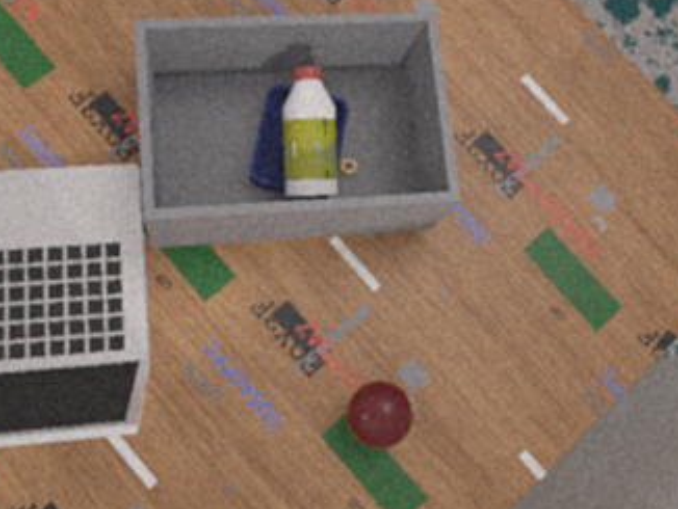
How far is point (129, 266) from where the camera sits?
2.916 ft

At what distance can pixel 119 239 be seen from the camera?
0.893m

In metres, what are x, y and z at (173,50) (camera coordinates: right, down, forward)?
(-0.170, -0.210, 0.884)

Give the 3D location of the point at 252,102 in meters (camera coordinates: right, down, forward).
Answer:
(-0.095, -0.168, 0.952)

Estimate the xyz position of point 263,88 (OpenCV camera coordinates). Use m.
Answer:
(-0.084, -0.185, 0.957)

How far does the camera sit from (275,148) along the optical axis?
0.942 m

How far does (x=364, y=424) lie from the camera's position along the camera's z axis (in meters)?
0.842

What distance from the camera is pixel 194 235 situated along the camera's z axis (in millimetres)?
874

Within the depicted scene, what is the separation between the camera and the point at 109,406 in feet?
2.402

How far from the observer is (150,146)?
0.806 meters

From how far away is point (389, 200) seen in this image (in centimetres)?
82.7

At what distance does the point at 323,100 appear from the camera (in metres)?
0.867
